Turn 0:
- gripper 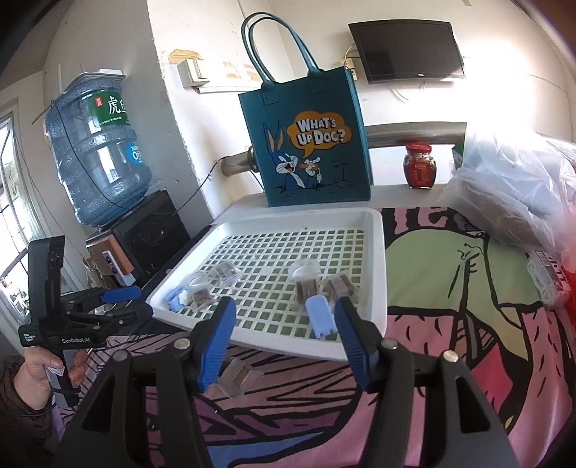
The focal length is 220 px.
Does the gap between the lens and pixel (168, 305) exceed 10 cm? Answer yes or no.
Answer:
Yes
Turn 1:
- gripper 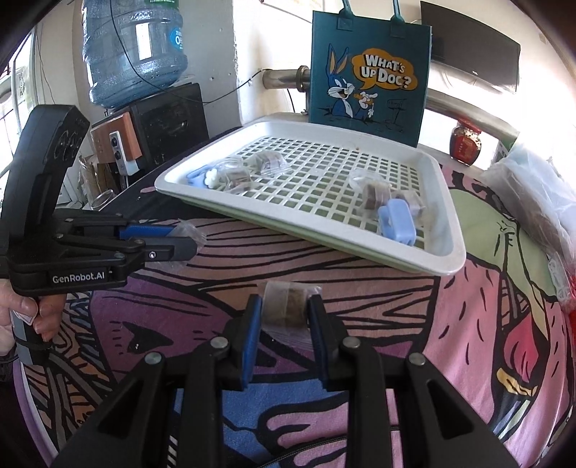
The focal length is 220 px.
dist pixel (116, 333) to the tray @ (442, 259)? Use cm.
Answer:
25.1 cm
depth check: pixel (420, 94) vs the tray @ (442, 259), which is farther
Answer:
Pixel (420, 94)
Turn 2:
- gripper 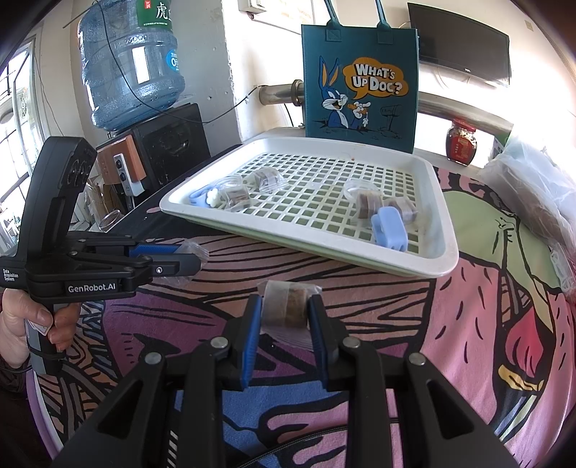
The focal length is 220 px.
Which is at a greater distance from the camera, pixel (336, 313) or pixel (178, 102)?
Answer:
Pixel (178, 102)
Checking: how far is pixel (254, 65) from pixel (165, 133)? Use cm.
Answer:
32.0 cm
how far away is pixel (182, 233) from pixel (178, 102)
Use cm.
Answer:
51.1 cm
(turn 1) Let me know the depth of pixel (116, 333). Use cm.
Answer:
12.5 cm
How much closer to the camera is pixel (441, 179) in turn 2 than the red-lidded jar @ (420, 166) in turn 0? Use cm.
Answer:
11.0 cm
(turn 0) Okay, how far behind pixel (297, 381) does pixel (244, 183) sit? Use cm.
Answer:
57.7 cm
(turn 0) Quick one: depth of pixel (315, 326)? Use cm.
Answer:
18.8 cm
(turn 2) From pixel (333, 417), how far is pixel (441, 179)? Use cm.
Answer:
37.2 cm
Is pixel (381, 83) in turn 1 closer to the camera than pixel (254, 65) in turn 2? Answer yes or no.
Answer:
Yes
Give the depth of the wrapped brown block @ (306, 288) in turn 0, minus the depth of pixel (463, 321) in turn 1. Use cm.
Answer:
10.6 cm
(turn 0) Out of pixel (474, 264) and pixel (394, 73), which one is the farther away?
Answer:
Pixel (394, 73)
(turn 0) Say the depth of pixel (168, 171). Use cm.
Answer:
56.7 cm
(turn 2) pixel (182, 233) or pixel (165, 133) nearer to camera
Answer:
Pixel (182, 233)
